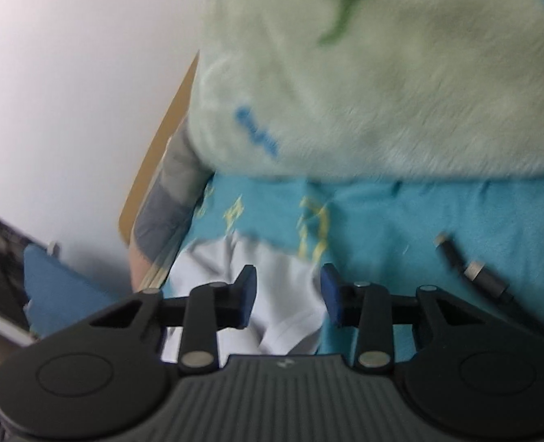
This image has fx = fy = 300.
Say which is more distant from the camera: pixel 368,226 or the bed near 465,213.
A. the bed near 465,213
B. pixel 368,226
B
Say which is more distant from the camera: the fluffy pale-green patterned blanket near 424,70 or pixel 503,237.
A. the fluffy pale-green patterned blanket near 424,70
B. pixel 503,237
B
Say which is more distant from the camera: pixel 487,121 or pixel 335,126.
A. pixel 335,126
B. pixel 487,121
A
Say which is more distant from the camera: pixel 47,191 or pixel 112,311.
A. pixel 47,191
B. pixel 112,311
A
